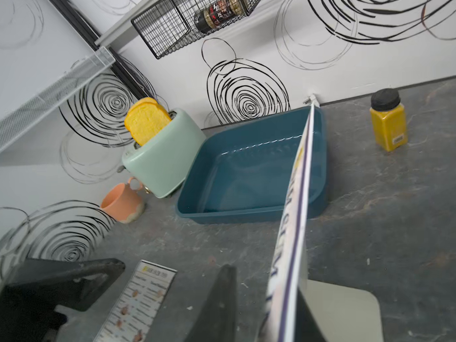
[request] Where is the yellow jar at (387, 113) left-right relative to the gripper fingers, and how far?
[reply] 22.4cm to the right
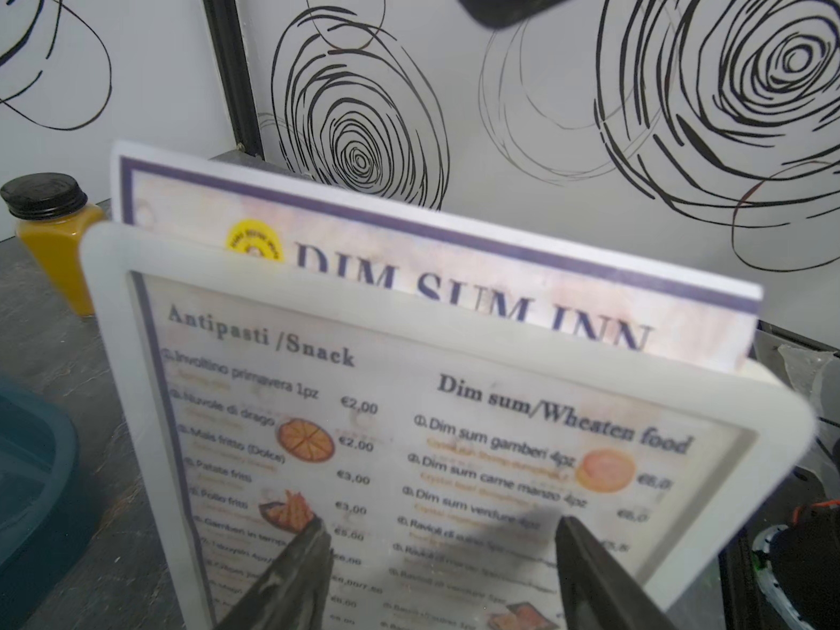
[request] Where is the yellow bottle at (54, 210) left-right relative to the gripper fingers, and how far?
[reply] 28.3cm to the left
